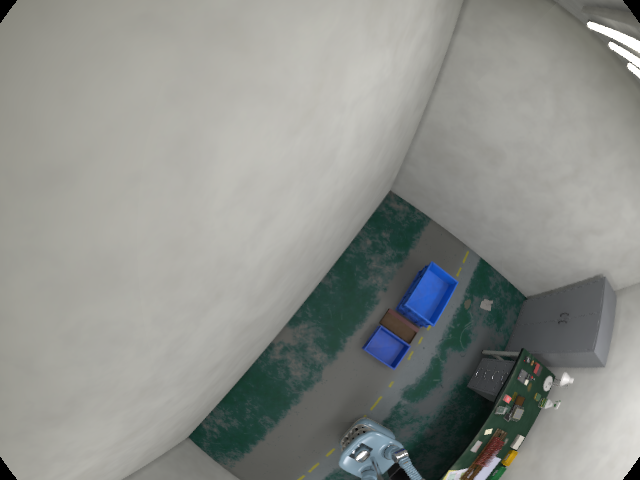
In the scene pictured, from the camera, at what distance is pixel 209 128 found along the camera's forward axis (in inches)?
11.76

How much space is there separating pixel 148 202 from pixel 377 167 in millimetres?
1389

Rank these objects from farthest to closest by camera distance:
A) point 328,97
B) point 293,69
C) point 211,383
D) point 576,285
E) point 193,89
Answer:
point 576,285 > point 211,383 > point 328,97 > point 293,69 > point 193,89

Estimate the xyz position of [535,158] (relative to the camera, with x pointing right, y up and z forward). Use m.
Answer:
(1.676, 0.634, 1.178)

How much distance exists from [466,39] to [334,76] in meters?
1.392

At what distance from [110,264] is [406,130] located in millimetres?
1801

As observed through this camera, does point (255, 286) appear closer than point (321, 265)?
Yes

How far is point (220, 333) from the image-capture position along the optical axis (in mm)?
858

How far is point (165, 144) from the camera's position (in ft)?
0.821

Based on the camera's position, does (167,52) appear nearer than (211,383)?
Yes

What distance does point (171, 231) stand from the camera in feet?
1.167

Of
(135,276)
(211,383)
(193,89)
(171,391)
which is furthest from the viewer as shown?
(211,383)

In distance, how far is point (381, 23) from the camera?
419 mm

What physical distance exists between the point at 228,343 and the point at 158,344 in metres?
0.591

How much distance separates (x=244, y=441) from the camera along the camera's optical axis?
1821mm

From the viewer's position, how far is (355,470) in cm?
134.4

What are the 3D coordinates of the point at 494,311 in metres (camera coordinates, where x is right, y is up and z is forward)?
(2.223, -0.911, 2.287)

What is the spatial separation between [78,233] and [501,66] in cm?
201.1

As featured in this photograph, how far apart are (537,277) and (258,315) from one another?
10.133ft

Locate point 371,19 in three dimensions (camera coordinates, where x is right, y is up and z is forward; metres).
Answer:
(0.127, 0.545, 0.382)

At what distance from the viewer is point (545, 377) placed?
1.281 metres

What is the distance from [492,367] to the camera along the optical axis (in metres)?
1.806

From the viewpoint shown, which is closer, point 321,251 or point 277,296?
point 277,296
